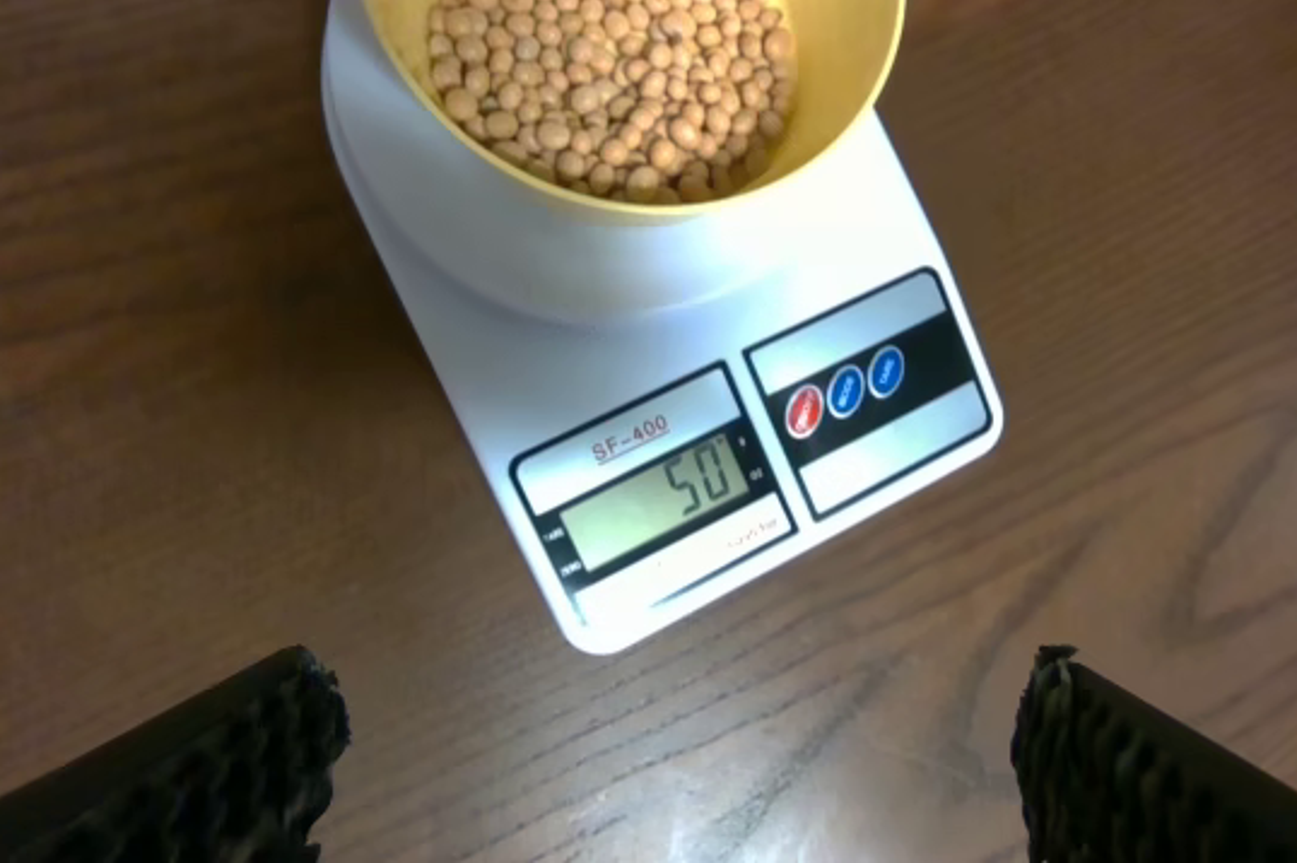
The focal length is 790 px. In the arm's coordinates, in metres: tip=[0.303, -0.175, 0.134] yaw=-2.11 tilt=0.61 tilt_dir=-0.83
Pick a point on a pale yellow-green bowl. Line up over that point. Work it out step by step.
Pale yellow-green bowl: pixel (835, 32)
Spot straight below the gripper: (595, 607)
Gap right in the picture ~ 0.053 m
Gap up in the picture ~ 0.149 m
Picture right, in the arm's axes = (cos(yaw), sin(yaw)) = (cos(-2.11), sin(-2.11)) = (-0.513, -0.858)
Picture up, in the arm's axes = (-sin(yaw), cos(yaw)) = (0.858, -0.513)
Move = gap right * picture right + gap up * picture up = 0.053 * (-0.513, -0.858) + 0.149 * (0.858, -0.513) = (0.101, -0.122) m
Target = tip + move = (0.303, -0.175) + (0.101, -0.122) = (0.404, -0.297) m
Length of the move = sqrt(0.101**2 + (-0.122)**2) = 0.158 m
Lined up already (within 0.02 m)? 0.158 >= 0.02, so no
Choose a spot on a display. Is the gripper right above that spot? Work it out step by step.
Display: pixel (690, 480)
Spot straight below the gripper: (595, 607)
Gap right in the picture ~ 0.026 m
Gap up in the picture ~ 0.036 m
Picture right, in the arm's axes = (cos(yaw), sin(yaw)) = (cos(-2.11), sin(-2.11)) = (-0.513, -0.858)
Picture up, in the arm's axes = (-sin(yaw), cos(yaw)) = (0.858, -0.513)
Move = gap right * picture right + gap up * picture up = 0.026 * (-0.513, -0.858) + 0.036 * (0.858, -0.513) = (0.018, -0.041) m
Target = tip + move = (0.303, -0.175) + (0.018, -0.041) = (0.321, -0.216) m
Length of the move = sqrt(0.018**2 + (-0.041)**2) = 0.045 m
Lined up (within 0.02 m)? 0.045 >= 0.02, so no
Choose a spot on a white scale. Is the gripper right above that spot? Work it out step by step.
White scale: pixel (707, 420)
Spot straight below the gripper: (595, 607)
Gap right in the picture ~ 0.030 m
Gap up in the picture ~ 0.054 m
Picture right, in the arm's axes = (cos(yaw), sin(yaw)) = (cos(-2.11), sin(-2.11)) = (-0.513, -0.858)
Picture up, in the arm's axes = (-sin(yaw), cos(yaw)) = (0.858, -0.513)
Move = gap right * picture right + gap up * picture up = 0.030 * (-0.513, -0.858) + 0.054 * (0.858, -0.513) = (0.031, -0.053) m
Target = tip + move = (0.303, -0.175) + (0.031, -0.053) = (0.334, -0.228) m
Length of the move = sqrt(0.031**2 + (-0.053)**2) = 0.061 m
Lined up (within 0.02 m)? 0.061 >= 0.02, so no
